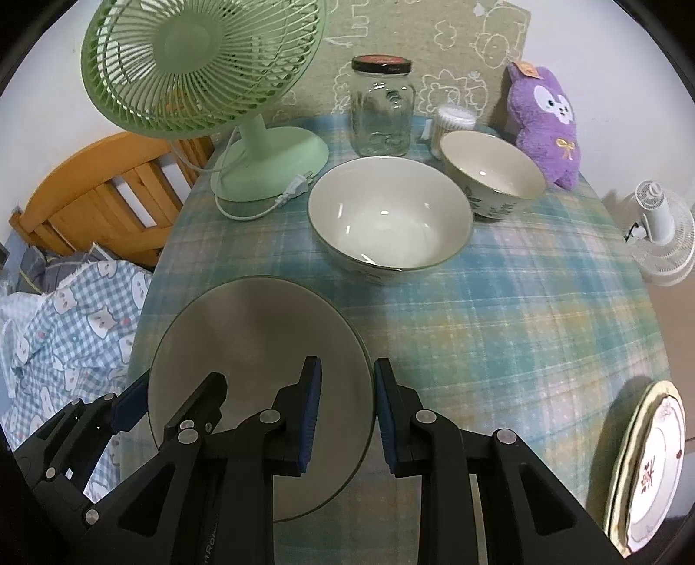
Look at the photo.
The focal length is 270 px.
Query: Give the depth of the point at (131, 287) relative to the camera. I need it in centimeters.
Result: 53.2 centimeters.
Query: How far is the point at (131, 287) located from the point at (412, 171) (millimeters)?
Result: 696 millimeters.
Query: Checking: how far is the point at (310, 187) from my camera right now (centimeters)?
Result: 30.2 centimeters.
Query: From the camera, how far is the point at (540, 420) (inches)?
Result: 6.5 inches.
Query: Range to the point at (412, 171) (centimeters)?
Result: 21.3 centimeters.
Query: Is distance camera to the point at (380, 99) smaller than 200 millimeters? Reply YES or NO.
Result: NO.
